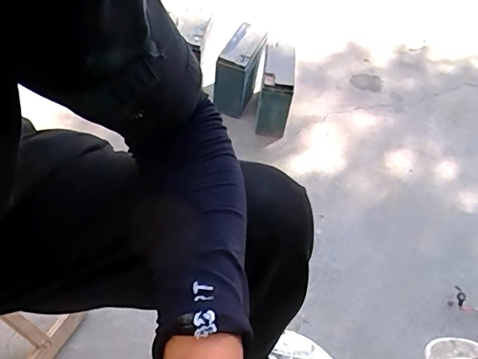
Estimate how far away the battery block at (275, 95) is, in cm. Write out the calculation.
Edges: (284, 41), (270, 137)
Actual span ≈ 24.2 cm
Span in the image = sqrt((284 - 270)^2 + (137 - 41)^2) = 97 px
Focal length ≈ 450 px
Depth = focal length * actual span / span in the image = 450 * 24.2 / 97 = 112.3 cm
